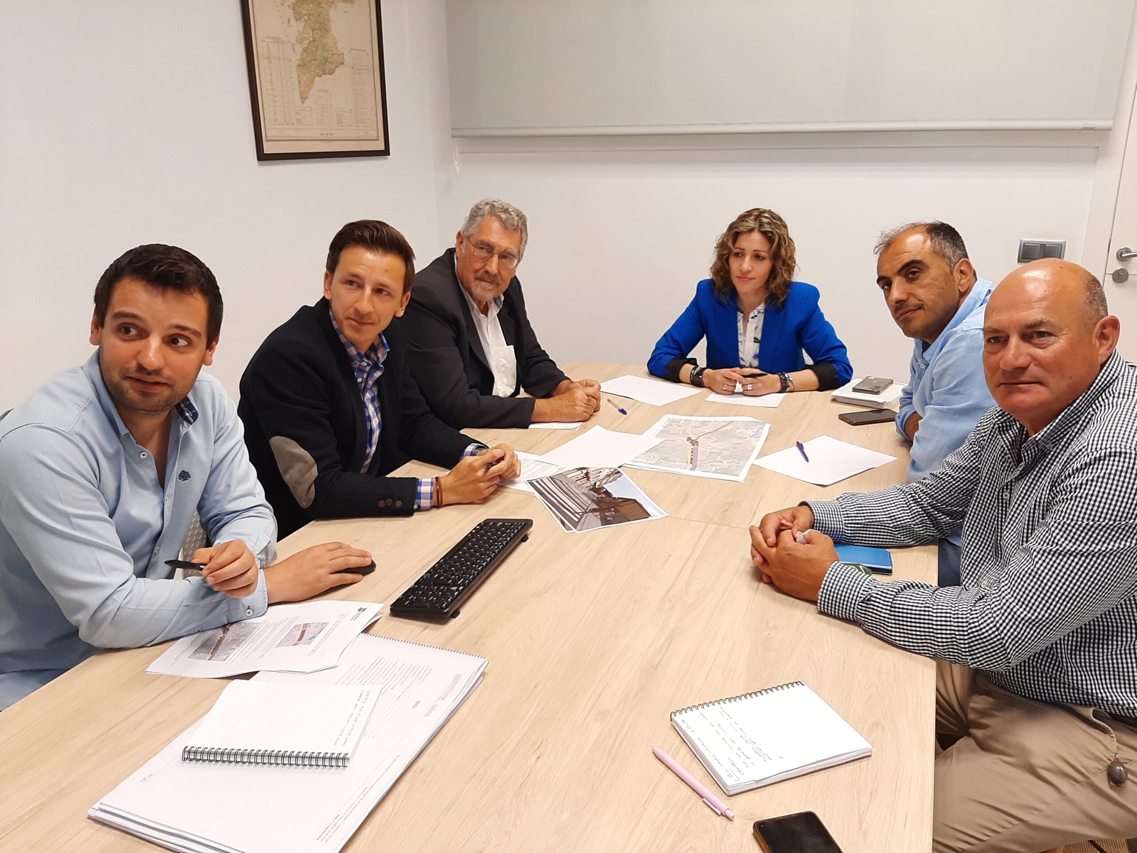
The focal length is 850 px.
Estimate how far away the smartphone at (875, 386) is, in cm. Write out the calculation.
Edges: (851, 391), (893, 381)
True size across the line of sight ≈ 13.2 cm
Size in the image = √((893 - 851)² + (391 - 381)²) = 43 px
Depth = focal length · true size / size in the image = 850 · 13.2 / 43 = 260.9 cm
